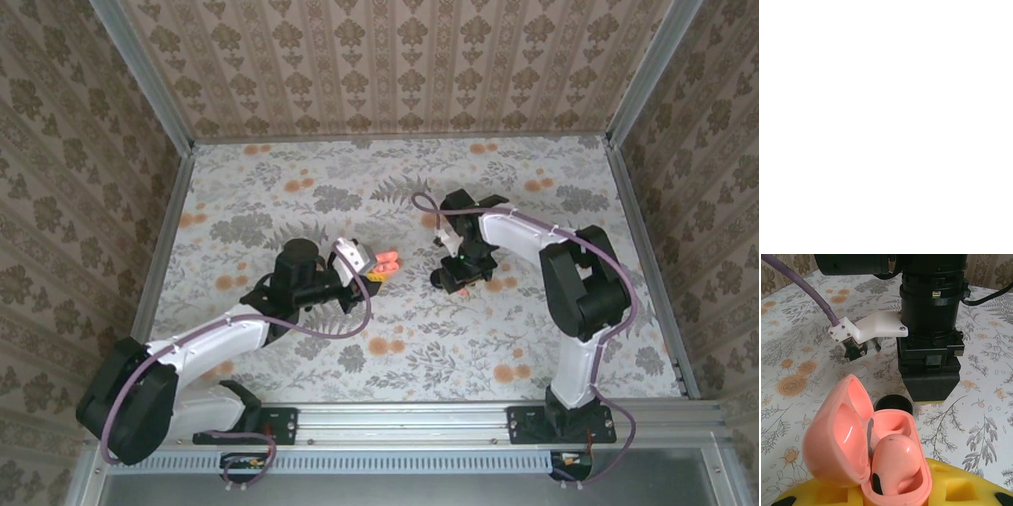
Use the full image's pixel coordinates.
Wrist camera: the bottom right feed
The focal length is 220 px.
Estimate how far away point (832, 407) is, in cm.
6.5
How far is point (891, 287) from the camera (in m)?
0.566
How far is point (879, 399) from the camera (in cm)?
31.4
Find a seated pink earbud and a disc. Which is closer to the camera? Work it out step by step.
Seated pink earbud: at (897, 460), depth ~ 6.2 cm
Disc: at (894, 404), depth ~ 28.5 cm
Compare the depths: 6.2 < 28.5
Closer: seated pink earbud
